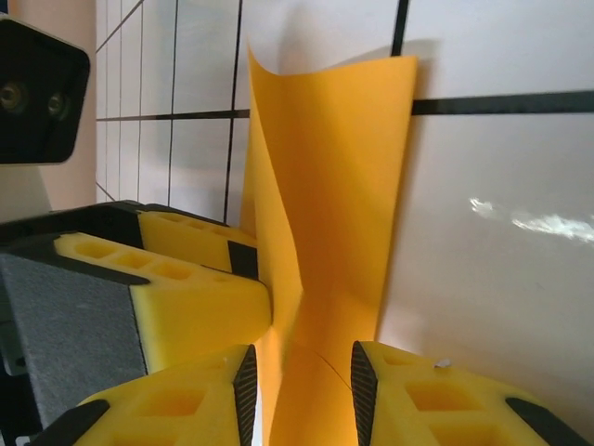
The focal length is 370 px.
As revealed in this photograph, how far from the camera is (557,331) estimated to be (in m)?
0.069

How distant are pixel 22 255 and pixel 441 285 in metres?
0.104

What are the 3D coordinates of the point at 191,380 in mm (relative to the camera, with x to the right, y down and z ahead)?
(-21, 30, 71)

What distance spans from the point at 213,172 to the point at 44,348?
0.126 meters

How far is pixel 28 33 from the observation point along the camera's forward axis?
109mm

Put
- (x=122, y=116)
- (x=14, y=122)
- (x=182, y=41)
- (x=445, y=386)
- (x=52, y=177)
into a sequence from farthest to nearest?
(x=52, y=177) → (x=122, y=116) → (x=182, y=41) → (x=14, y=122) → (x=445, y=386)

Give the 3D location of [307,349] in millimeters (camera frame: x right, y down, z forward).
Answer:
(4, 45, 133)

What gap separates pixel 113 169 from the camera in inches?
18.12

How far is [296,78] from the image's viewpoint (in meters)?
0.130

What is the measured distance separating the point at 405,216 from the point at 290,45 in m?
0.083

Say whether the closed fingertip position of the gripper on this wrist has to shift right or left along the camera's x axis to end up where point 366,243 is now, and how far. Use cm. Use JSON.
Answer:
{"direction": "right", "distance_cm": 1.8}

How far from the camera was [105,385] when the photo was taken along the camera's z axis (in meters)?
0.093

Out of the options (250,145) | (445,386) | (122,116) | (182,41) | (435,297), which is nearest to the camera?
(445,386)

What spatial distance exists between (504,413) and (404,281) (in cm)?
4.3

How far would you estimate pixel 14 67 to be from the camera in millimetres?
108

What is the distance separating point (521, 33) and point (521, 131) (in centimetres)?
1.9

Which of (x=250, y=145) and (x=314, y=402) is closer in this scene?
(x=314, y=402)

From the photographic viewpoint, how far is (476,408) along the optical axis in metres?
0.061

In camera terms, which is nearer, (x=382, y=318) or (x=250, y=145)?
(x=382, y=318)

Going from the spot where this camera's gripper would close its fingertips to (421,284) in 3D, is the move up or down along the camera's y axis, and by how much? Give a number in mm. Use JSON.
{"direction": "up", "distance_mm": 20}

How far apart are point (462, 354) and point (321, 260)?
0.176 feet

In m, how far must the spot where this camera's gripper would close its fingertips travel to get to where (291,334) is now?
0.016

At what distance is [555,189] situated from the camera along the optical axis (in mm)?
69

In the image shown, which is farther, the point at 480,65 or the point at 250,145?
the point at 250,145

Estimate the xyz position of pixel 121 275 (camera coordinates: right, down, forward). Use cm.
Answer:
(-4.4, 1.2, 9.2)

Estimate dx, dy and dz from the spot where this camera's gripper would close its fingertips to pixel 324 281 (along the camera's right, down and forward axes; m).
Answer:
(0.007, -0.016, 0.032)

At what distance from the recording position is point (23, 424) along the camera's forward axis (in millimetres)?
110
